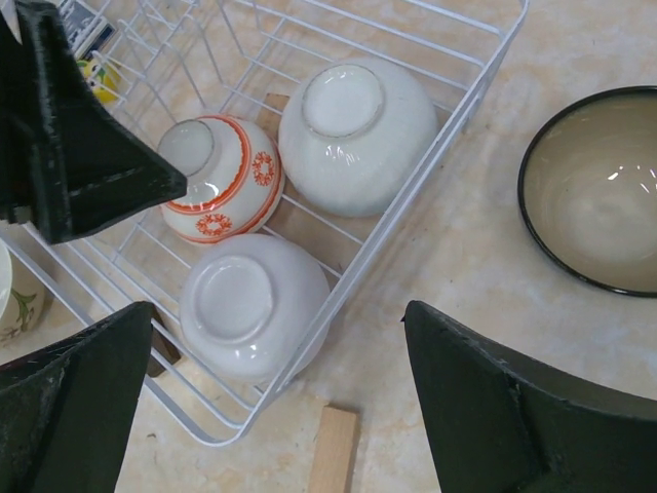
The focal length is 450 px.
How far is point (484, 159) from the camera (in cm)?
33.8
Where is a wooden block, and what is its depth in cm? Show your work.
Location: (339, 421)
Endpoints: (315, 448), (355, 455)
Size in pixels = sqrt((355 - 315)^2 + (455 - 448)^2) = 41 px
True size ≈ 2.7 cm
Distance = focal length * true size / size in pixels = 450 * 2.7 / 41 = 29.6 cm
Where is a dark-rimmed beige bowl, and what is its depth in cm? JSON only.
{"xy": [623, 161], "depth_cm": 28.3}
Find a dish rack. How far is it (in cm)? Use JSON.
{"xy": [203, 55], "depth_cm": 45.7}
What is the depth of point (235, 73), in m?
0.438
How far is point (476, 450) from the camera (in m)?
0.095
